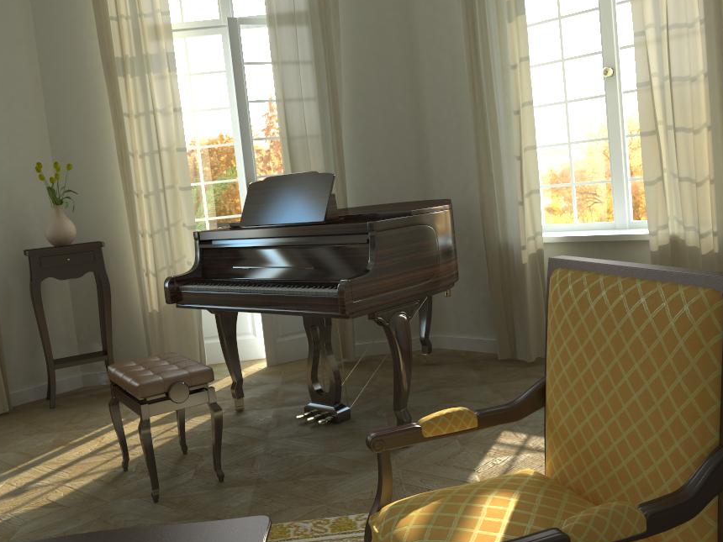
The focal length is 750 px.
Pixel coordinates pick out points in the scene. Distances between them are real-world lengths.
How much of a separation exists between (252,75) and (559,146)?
237 cm

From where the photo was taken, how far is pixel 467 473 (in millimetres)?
3376

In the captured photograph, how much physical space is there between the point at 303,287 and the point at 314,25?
2511 mm

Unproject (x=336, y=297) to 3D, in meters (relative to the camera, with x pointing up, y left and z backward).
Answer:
(-0.13, 0.12, -3.50)

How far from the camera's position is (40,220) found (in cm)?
559

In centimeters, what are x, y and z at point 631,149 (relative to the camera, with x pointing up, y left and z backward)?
(81, -180, -494)

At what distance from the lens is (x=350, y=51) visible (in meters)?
5.64

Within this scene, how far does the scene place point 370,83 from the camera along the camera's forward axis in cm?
567

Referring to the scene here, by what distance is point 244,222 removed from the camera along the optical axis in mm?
4325

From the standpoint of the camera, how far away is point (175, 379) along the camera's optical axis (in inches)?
135

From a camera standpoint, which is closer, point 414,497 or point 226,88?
point 414,497

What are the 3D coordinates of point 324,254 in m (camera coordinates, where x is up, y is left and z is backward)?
(0.09, 0.19, -3.82)

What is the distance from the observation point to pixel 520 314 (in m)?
5.13

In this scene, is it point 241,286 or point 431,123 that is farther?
point 431,123

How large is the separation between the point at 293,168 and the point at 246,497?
273 cm

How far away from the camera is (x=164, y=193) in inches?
218

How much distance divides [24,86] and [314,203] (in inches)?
114

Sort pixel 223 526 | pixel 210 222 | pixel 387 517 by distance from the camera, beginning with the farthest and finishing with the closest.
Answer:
pixel 210 222, pixel 223 526, pixel 387 517

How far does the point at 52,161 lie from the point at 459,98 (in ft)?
10.2

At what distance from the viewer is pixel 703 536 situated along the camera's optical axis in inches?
57.7

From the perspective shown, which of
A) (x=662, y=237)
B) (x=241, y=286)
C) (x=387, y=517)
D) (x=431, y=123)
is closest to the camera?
(x=387, y=517)

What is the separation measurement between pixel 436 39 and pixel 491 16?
61 centimetres

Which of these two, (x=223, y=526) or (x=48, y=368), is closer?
(x=223, y=526)
